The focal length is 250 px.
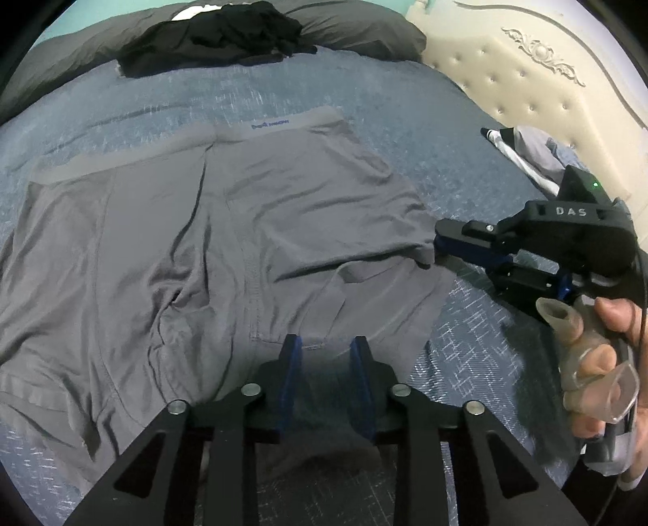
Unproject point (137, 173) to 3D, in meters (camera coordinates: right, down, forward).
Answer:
(-0.150, -0.081, 0.145)

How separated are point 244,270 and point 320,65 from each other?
1.885 feet

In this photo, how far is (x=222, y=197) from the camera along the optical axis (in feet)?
0.51

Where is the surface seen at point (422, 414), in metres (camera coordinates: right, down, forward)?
(0.029, 0.041, 0.063)

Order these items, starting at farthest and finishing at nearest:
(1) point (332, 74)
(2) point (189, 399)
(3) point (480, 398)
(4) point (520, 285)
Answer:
(1) point (332, 74) > (4) point (520, 285) > (3) point (480, 398) > (2) point (189, 399)

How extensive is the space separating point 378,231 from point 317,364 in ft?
0.34

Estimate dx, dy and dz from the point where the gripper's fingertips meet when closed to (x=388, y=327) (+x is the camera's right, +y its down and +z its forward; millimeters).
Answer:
(36, -5, 8)

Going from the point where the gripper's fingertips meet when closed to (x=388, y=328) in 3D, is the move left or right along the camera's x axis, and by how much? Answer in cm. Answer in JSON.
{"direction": "right", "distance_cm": 3.6}

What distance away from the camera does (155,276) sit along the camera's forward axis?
11.6 cm

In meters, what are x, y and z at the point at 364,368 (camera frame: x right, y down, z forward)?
(0.015, 0.035, 0.091)

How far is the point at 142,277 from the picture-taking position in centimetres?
11.3

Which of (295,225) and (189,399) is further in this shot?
(295,225)

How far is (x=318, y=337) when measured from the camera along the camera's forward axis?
0.13 m

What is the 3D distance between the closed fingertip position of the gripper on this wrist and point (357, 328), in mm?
19

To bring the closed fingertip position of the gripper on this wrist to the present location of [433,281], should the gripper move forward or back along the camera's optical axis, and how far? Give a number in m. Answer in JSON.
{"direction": "forward", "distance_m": 0.036}

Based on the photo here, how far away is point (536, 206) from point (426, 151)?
221mm

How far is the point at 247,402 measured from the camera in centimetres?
6.9

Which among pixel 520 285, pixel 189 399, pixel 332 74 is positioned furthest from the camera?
pixel 332 74

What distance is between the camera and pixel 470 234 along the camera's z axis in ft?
0.50

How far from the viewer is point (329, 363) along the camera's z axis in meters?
0.12

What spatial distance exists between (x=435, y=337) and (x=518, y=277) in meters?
0.08

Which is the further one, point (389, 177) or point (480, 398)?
point (389, 177)

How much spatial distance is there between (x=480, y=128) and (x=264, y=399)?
72.7 cm

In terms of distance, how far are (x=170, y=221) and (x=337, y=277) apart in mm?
112

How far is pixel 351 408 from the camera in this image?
10.9 cm

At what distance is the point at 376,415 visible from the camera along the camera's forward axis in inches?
2.69

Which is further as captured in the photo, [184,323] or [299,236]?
[299,236]
